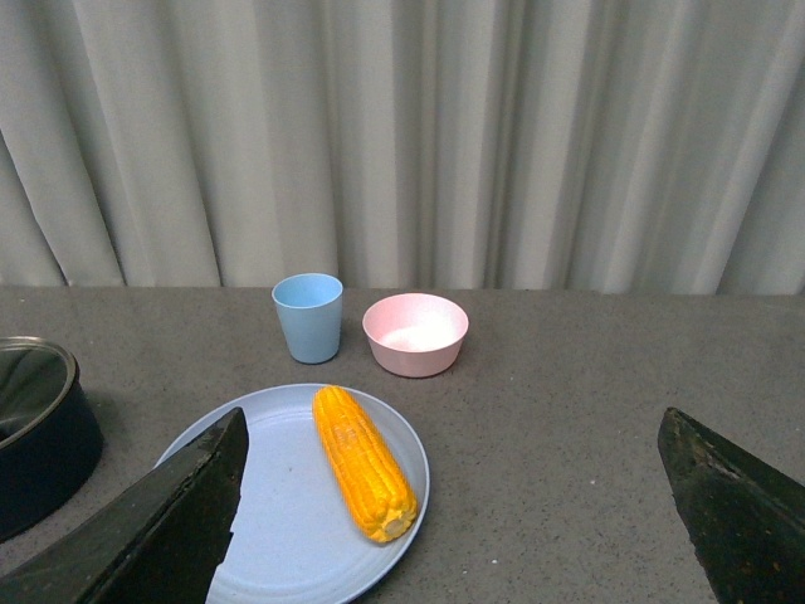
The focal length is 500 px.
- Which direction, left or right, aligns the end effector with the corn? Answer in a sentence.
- Aligning the TCP with the corn requires a shift to the left.
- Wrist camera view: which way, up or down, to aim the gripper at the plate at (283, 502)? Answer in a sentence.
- Per the wrist feed, pointing the jaws at the plate needs a move down.
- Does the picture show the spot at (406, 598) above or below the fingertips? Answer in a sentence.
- The spot at (406, 598) appears below the fingertips in the picture.
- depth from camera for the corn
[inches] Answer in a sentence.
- In camera coordinates, the corn has a depth of 15.3 in.
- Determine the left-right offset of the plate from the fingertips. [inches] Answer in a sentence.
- The sideways correction needed to align the end effector with the plate is 4.2 in to the left.
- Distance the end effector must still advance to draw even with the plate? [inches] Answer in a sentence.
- The fingertips would draw even with the plate after a forward move of 7.8 in.
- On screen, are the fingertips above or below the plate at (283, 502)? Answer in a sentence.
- The fingertips appear above the plate at (283, 502) in the picture.
